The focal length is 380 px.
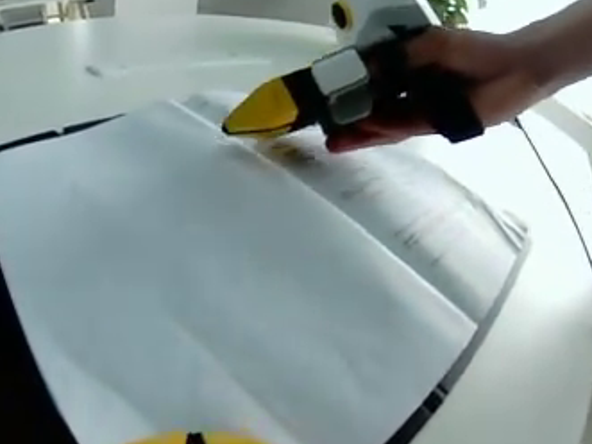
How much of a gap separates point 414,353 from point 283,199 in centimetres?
11.8

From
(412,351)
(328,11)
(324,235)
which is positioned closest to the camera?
(412,351)

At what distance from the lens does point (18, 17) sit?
2.63 metres

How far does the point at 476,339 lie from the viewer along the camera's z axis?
0.629 ft

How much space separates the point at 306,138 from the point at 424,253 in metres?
0.14

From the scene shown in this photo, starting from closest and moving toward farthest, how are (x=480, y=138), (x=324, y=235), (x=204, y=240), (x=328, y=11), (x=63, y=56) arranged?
(x=204, y=240) → (x=324, y=235) → (x=63, y=56) → (x=480, y=138) → (x=328, y=11)

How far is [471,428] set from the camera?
0.473 feet

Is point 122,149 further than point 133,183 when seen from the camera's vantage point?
Yes

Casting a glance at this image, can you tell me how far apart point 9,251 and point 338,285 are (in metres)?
0.17

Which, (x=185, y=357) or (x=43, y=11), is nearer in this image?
(x=185, y=357)

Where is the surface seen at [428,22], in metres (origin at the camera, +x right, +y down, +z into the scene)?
(0.108, -0.146, 0.242)

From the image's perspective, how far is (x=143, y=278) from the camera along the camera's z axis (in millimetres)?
159

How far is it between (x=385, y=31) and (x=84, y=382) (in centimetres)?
27.5

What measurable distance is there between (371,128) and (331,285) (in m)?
0.13

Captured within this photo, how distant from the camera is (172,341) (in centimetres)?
13.8

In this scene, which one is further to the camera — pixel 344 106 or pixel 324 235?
pixel 344 106

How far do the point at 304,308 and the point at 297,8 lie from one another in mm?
3086

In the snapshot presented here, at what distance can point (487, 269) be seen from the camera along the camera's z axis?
0.23 metres

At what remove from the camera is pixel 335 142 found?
0.27 m

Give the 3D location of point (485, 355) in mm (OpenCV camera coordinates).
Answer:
(111, 68, 184)

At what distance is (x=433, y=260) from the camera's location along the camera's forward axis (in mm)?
221

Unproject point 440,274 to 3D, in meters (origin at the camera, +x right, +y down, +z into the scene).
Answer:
(0.088, 0.028, 0.212)

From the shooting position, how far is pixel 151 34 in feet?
2.11
